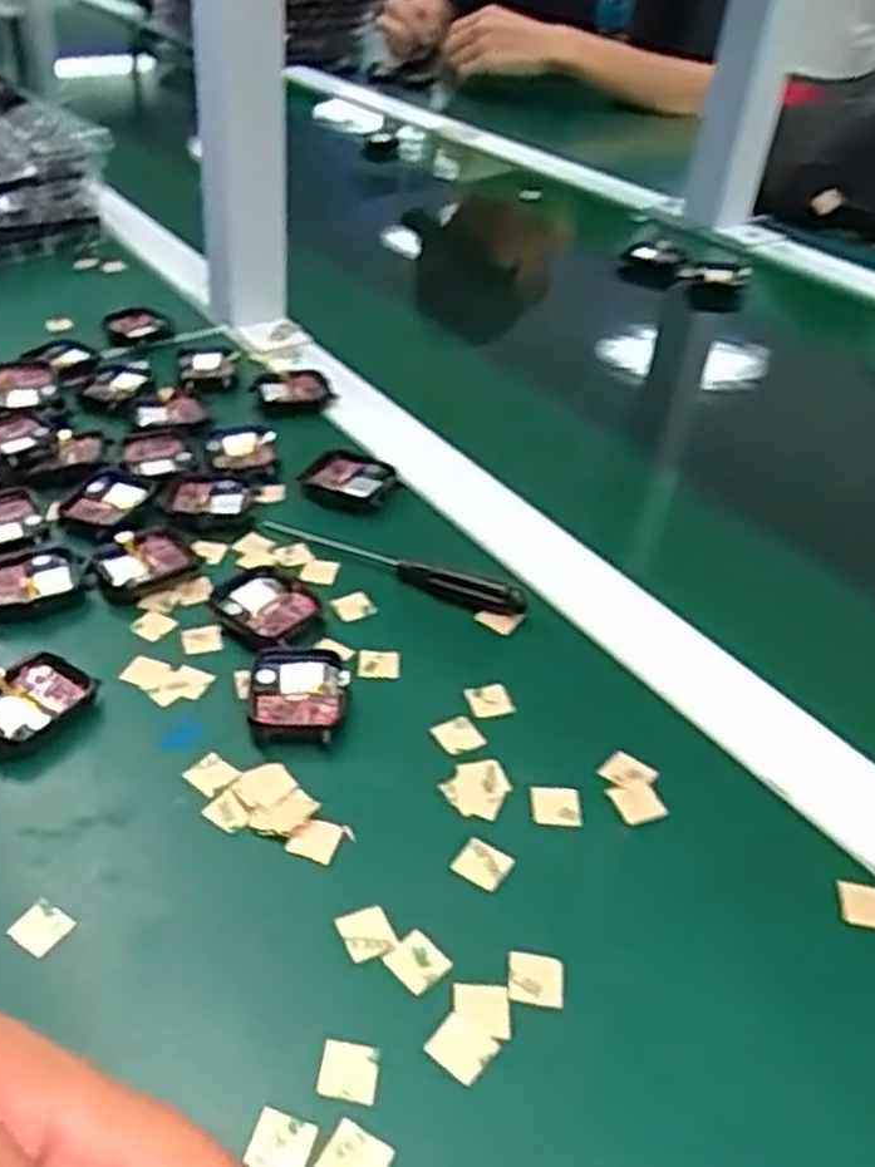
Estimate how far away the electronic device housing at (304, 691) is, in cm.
38.4
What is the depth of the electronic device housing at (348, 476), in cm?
50.8
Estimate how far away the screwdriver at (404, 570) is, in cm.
45.3
